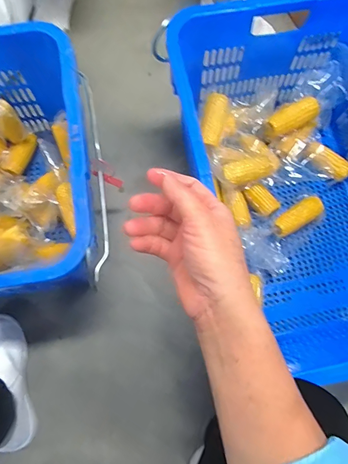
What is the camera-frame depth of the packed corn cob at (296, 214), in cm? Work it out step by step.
Edge pixels: (274, 233), (321, 201)
Physical size across the line of sight ≈ 12.3 cm
Size in the image = √((321 − 274)² + (233 − 201)²) = 57 px
Focal length ≈ 360 px
Depth = focal length × physical size / size in the image = 360 × 12.3 / 57 = 77.7 cm
